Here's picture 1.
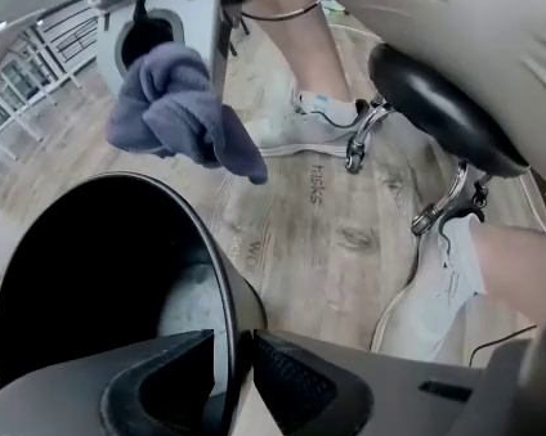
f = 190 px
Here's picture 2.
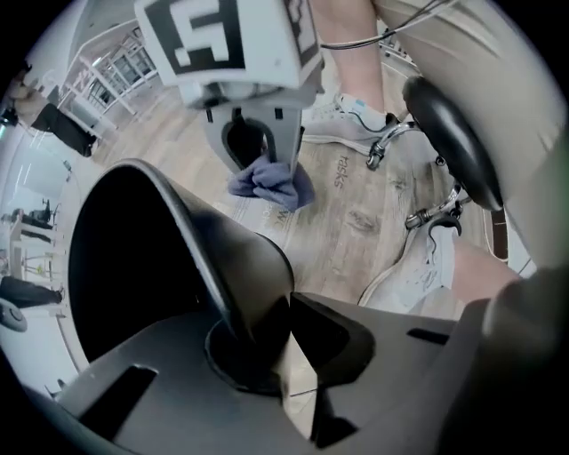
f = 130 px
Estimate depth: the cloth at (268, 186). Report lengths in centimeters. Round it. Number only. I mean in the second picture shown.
12
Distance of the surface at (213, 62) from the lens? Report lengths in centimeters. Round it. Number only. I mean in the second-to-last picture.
10
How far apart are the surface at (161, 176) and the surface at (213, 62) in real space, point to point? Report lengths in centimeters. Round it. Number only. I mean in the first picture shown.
42
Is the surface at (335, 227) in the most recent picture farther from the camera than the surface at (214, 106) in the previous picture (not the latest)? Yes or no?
Yes.
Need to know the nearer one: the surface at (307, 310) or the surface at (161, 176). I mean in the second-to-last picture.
surface at (307, 310)
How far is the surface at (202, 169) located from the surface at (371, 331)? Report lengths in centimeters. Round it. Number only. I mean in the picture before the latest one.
47
